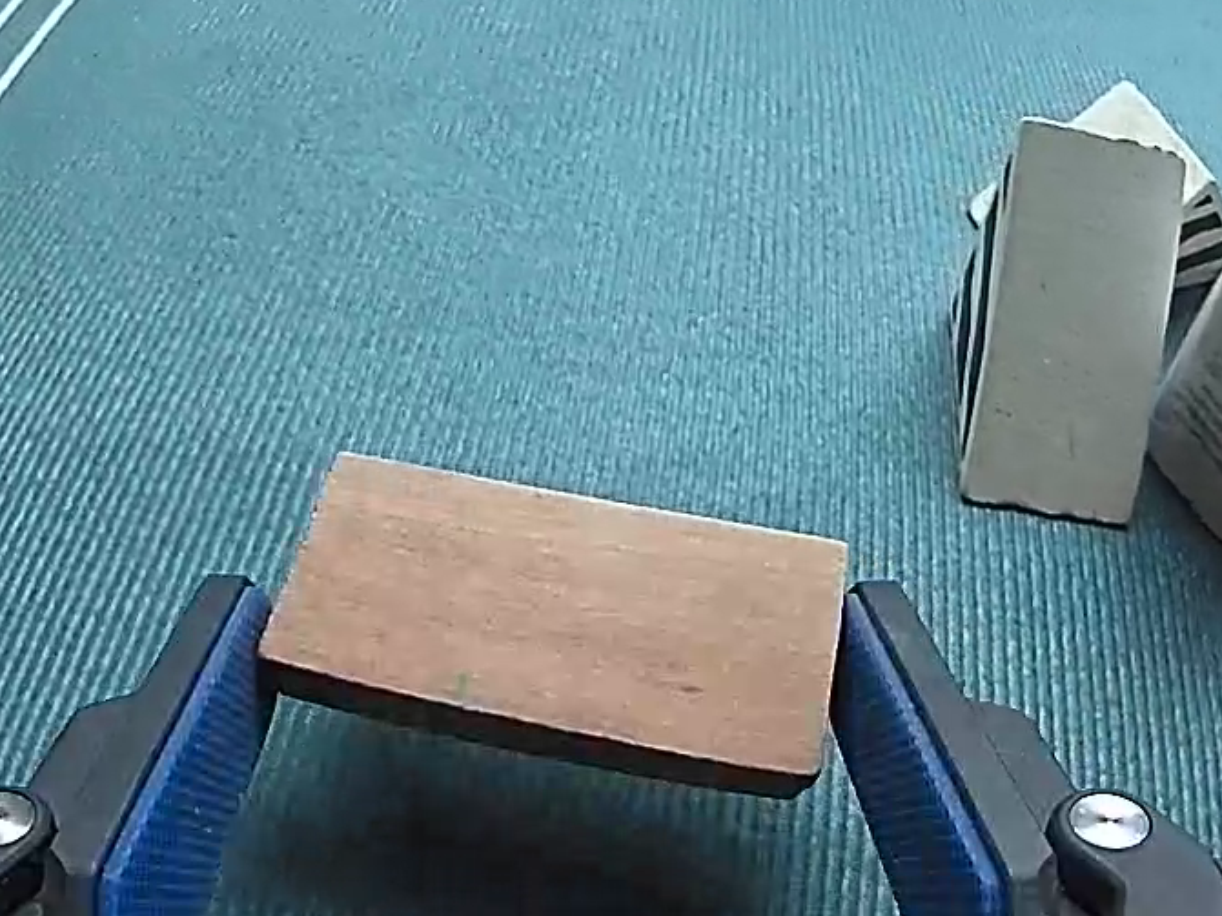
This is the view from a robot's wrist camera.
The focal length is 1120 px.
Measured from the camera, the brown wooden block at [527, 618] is 4 inches away.
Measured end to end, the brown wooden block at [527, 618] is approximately 2 inches.
